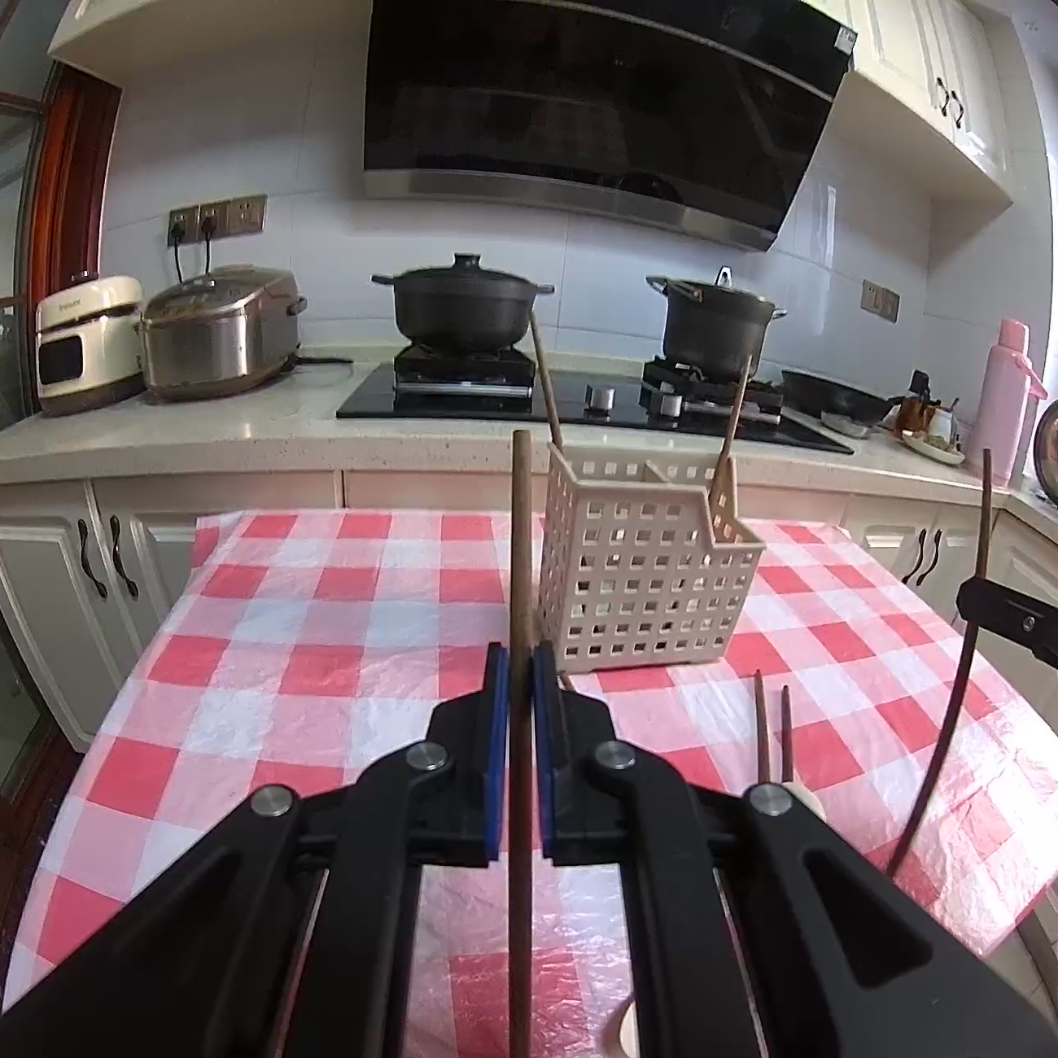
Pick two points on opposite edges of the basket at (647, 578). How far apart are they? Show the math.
Physical span ≈ 15.5 cm
Opposite edges: (644, 664), (659, 455)
Apparent span = sqrt((659 - 644)^2 + (664 - 455)^2) = 210 px
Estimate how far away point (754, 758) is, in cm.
27.8
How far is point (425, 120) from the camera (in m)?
0.666
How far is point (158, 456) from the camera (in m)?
0.478
